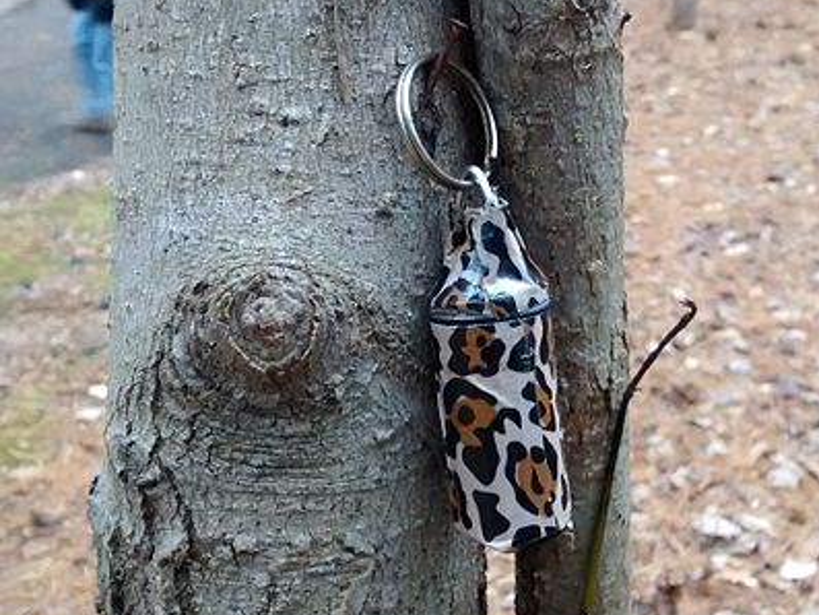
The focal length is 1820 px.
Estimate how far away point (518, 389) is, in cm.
34.1
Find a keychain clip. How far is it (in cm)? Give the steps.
Location: (492, 351)
Edges: (446, 58), (520, 545)
Apparent span = √((520 − 446)² + (545 − 58)²) = 493 px
Real span ≈ 9.2 cm
Distance from the camera = focal length × real span ÷ apparent span = 1820 × 9.2 ÷ 493 = 34.0 cm
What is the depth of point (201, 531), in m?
0.340
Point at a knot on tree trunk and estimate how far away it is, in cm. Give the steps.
Location: (256, 329)
Edges: (176, 347), (331, 314)
Apparent span = √((331 − 176)² + (347 − 314)²) = 158 px
Real span ≈ 2.8 cm
Distance from the camera = focal length × real span ÷ apparent span = 1820 × 2.8 ÷ 158 = 32.3 cm
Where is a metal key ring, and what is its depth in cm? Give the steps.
Location: (411, 124)
Edges: (419, 58), (471, 186)
Apparent span = √((471 − 419)² + (186 − 58)²) = 138 px
Real span ≈ 2.7 cm
Distance from the camera = focal length × real span ÷ apparent span = 1820 × 2.7 ÷ 138 = 35.6 cm
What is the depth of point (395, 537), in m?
0.349
